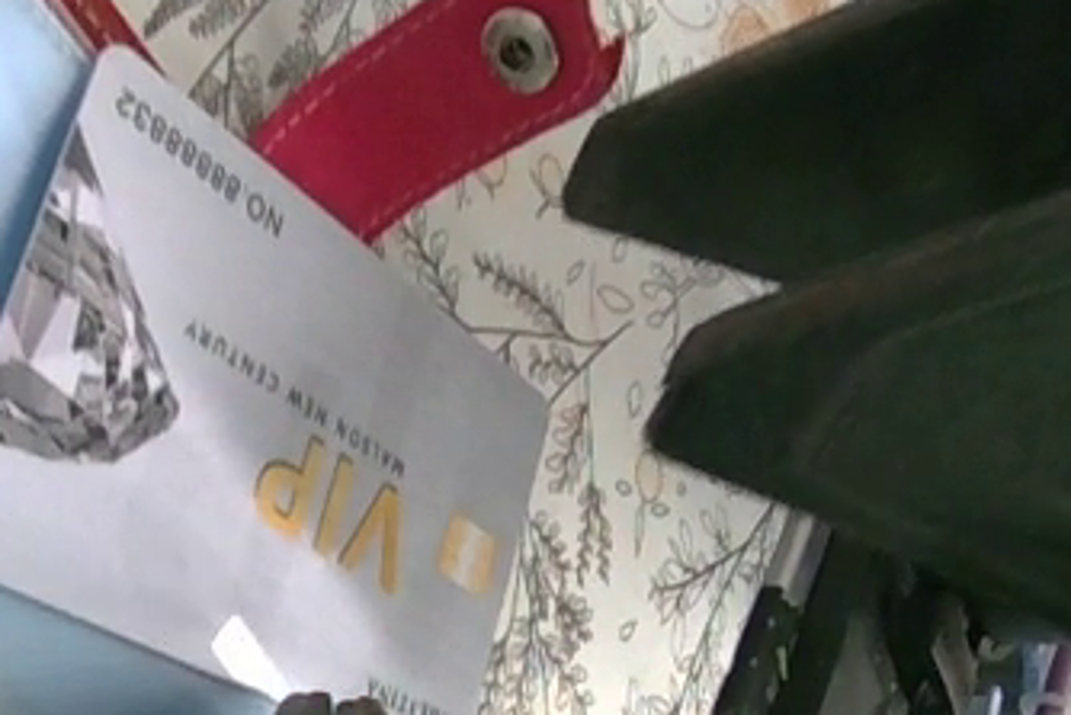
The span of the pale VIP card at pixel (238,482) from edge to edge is 0.054 m.
